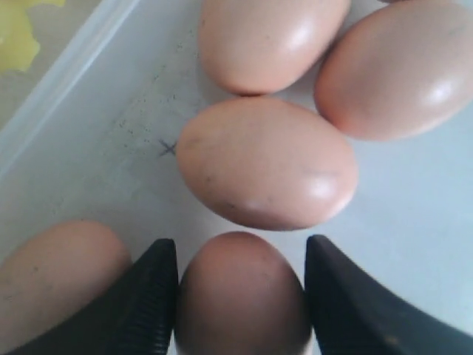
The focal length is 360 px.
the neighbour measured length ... 5.8 cm
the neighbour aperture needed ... 4.0 cm
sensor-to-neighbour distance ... 10.5 cm
